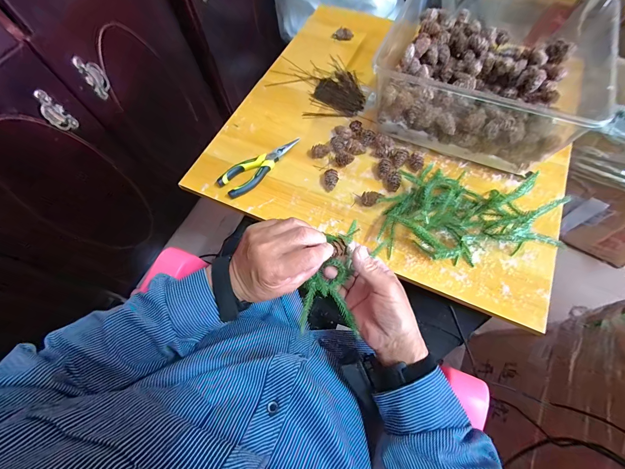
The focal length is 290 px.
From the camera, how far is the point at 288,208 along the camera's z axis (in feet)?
1.557

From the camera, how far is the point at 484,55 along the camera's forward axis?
512 millimetres

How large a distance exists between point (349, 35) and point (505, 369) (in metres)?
0.811

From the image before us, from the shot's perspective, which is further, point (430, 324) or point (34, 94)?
point (34, 94)

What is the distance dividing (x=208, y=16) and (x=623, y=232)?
1237mm

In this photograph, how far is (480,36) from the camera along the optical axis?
50.4 centimetres

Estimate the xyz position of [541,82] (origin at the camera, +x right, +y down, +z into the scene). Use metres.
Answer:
(0.377, -0.252, 0.477)

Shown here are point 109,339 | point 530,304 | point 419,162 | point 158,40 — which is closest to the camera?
point 109,339

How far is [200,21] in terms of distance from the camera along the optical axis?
0.726 m

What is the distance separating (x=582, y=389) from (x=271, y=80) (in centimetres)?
77.9

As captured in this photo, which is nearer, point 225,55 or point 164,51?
point 164,51

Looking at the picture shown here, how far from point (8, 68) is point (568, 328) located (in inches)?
43.27

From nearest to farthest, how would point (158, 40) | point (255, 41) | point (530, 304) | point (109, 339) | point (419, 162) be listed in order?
point (109, 339) → point (530, 304) → point (419, 162) → point (158, 40) → point (255, 41)

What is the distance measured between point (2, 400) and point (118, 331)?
0.097m

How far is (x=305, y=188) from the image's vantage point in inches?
19.28

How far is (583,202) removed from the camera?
0.771 m

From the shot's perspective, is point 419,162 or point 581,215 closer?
point 419,162

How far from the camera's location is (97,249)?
0.828 meters

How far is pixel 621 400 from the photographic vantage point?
0.403 metres

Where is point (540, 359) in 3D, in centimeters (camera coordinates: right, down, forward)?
(44.2, 24.3, 56.0)

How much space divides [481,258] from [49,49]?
824 millimetres

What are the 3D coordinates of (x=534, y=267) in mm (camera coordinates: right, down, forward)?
(317, 47, 413)

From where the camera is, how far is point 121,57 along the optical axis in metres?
0.660
